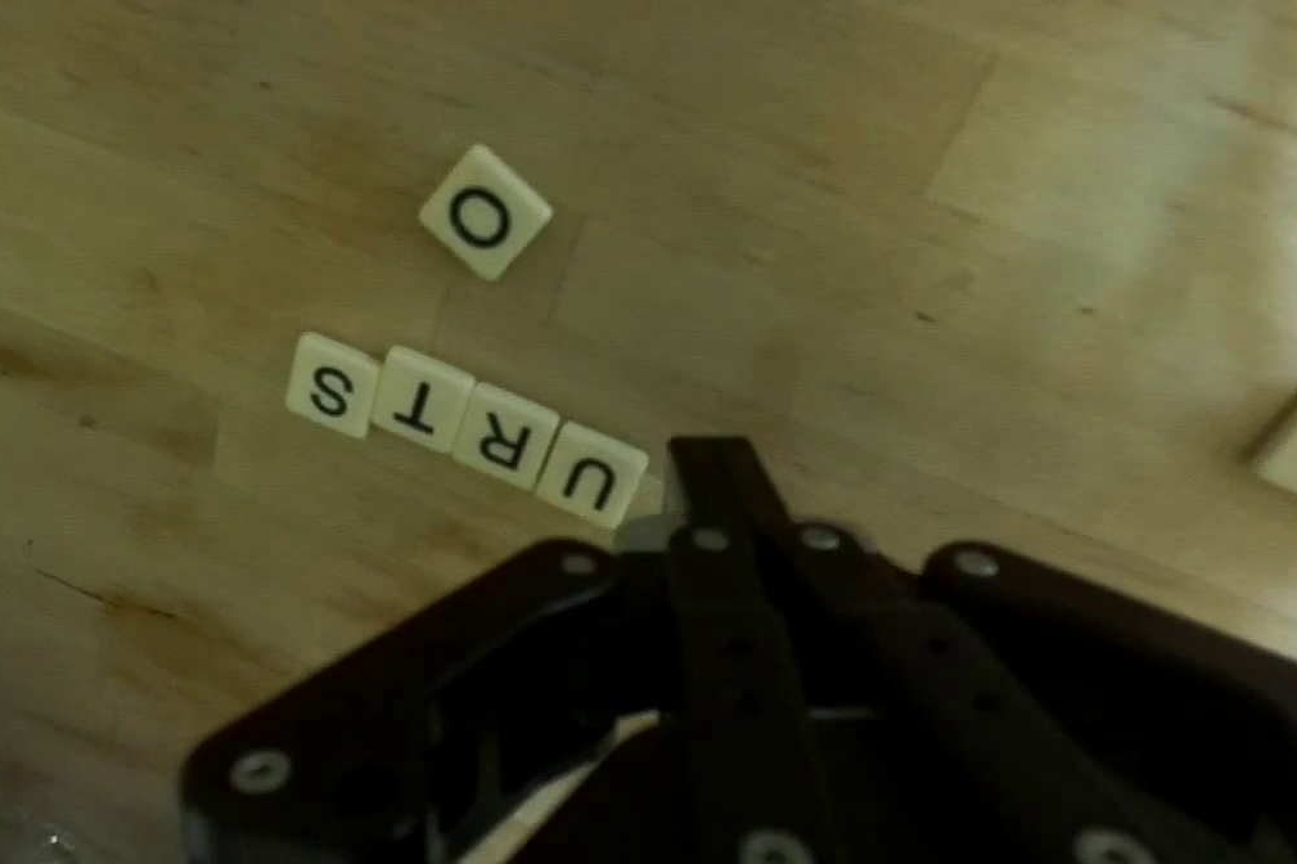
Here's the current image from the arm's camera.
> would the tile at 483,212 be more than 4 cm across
no
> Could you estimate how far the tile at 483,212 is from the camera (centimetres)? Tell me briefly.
The z-distance from the camera to the tile at 483,212 is 17.1 cm.
